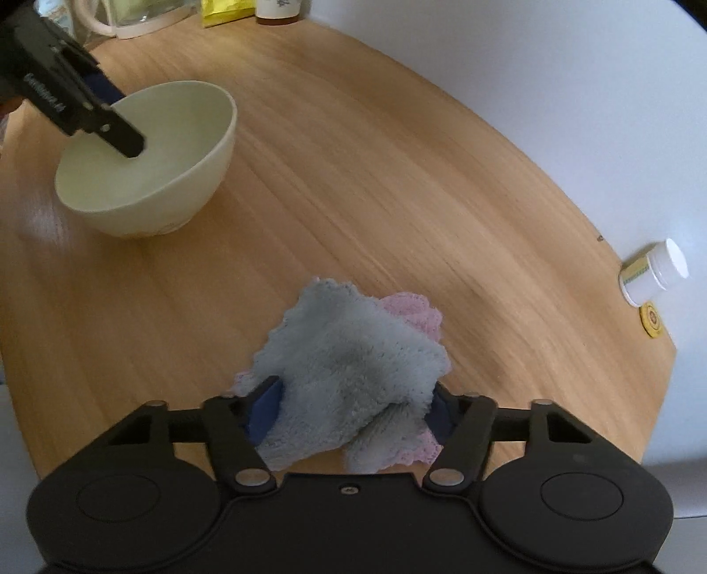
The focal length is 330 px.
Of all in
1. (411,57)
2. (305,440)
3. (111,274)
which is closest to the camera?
(305,440)

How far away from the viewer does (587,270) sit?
26.8 cm

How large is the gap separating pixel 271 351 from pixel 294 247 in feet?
0.274

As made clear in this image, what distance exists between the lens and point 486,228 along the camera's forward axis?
0.870ft

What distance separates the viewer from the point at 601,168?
0.238m

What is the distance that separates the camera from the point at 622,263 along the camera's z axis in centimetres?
27.2

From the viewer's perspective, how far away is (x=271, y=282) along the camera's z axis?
0.218 metres

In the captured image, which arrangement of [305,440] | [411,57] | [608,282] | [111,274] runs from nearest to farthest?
[305,440], [111,274], [608,282], [411,57]

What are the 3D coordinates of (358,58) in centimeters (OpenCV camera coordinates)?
(1.3, -34.7, 35.8)

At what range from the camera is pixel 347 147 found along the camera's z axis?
280mm

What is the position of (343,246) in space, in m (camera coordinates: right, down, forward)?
(-0.004, -0.045, 0.237)

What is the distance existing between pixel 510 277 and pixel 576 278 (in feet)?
0.286

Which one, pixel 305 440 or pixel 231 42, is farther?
pixel 231 42

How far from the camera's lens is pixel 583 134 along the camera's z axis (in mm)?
233

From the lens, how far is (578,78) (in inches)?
7.77

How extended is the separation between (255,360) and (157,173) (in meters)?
0.167

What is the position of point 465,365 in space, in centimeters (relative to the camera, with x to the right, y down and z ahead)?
(8.1, 4.0, 21.5)

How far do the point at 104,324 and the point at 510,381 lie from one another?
0.978ft

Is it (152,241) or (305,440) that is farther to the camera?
(152,241)

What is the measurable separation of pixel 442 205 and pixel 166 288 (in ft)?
0.758

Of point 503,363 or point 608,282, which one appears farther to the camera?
point 608,282

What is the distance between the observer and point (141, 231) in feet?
0.561

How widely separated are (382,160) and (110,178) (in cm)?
23.6
